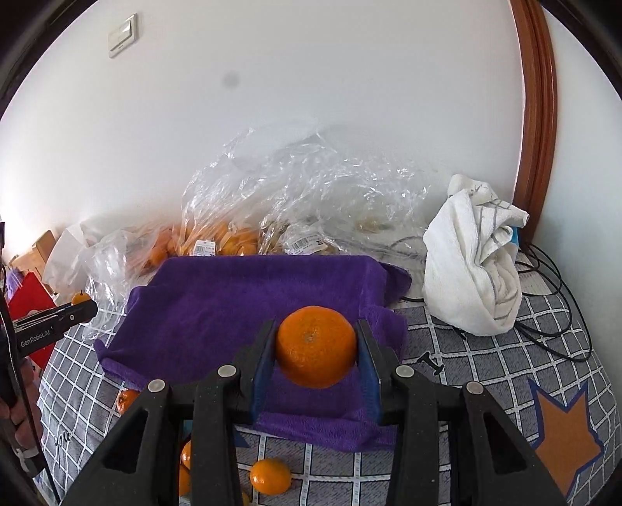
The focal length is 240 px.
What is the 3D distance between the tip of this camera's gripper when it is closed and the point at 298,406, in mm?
116

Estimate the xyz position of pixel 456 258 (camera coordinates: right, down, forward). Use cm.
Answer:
(15.2, -0.7, 22.7)

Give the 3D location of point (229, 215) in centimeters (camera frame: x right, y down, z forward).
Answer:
(-15.0, -8.7, 39.4)

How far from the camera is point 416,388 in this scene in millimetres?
65

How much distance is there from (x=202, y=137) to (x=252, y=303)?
31.3 centimetres

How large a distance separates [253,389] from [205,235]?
37.6cm

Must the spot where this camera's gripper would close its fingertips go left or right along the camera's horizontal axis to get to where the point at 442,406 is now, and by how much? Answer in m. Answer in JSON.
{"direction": "right", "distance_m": 0.041}

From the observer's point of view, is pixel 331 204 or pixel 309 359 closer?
pixel 309 359

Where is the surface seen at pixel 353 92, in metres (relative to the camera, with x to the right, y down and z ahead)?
(0.060, -0.274, 0.308)

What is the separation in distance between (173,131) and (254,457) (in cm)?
51.3

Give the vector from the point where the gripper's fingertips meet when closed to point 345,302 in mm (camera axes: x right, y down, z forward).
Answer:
(34, 9, 157)

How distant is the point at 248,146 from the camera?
1.208 feet

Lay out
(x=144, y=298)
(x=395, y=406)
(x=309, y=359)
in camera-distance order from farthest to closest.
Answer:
(x=144, y=298) → (x=309, y=359) → (x=395, y=406)

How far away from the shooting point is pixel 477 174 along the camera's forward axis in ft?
1.203

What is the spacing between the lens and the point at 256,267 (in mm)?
326

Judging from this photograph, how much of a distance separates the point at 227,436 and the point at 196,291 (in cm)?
32.0

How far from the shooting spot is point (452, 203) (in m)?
0.270

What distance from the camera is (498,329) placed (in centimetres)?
19.5

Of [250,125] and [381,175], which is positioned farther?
[250,125]

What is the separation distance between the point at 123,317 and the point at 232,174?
0.998 feet

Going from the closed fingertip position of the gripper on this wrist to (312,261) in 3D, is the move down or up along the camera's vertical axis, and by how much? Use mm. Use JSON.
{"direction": "up", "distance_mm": 41}

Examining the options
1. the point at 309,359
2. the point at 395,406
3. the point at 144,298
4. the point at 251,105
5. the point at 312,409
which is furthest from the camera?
the point at 251,105

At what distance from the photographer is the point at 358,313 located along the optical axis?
0.884 feet

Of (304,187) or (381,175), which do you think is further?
(304,187)

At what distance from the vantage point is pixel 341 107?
325 mm

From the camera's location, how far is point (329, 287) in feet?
1.004

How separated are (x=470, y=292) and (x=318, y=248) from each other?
20.4 cm
